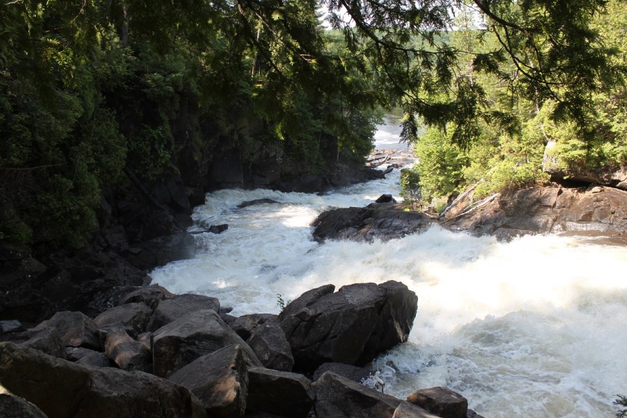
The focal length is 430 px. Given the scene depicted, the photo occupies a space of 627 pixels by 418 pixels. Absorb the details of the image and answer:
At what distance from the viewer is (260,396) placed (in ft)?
14.3

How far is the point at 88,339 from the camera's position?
260 inches

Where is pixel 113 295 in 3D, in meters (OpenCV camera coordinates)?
(-5.42, 2.36, 11.78)

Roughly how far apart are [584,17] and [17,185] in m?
12.1

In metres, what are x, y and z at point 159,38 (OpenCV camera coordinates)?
(-1.63, -1.79, 4.57)

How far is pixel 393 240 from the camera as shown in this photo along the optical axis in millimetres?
14719

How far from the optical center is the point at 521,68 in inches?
177

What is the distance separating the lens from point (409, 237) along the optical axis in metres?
14.6

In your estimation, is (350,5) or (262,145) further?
(262,145)

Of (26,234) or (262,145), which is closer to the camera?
(26,234)

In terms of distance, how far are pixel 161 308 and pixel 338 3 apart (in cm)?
587

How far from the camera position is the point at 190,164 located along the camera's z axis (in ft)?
67.4

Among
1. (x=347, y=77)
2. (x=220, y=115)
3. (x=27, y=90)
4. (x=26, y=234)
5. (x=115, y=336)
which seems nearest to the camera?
(x=347, y=77)

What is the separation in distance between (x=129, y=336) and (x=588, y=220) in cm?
1372

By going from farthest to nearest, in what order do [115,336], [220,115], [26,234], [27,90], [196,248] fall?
[220,115], [196,248], [26,234], [27,90], [115,336]

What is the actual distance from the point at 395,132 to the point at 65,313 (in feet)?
142

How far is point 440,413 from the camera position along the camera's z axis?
509 cm

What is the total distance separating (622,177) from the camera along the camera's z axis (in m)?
14.2

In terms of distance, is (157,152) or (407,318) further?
(157,152)

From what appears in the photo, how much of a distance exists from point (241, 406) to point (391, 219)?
43.4ft

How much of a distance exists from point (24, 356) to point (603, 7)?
543cm

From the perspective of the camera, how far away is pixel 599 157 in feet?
46.9

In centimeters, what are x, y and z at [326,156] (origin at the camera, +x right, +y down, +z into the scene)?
(91, -370, 3050)
